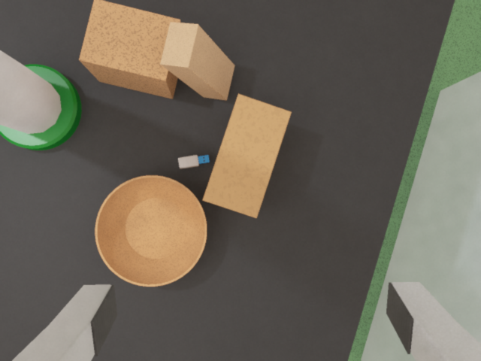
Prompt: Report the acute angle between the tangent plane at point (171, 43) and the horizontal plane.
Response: approximately 23 deg

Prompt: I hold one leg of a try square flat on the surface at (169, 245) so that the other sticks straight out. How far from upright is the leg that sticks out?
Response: approximately 0 deg

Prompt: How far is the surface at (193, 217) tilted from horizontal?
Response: approximately 55 deg

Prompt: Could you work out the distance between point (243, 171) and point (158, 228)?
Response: approximately 13 cm

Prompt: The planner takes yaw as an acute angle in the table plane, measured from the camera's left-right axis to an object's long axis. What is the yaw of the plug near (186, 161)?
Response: approximately 9 deg

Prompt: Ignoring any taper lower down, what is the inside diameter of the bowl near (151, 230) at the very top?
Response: approximately 11 cm

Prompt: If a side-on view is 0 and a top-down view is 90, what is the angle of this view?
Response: approximately 86 deg

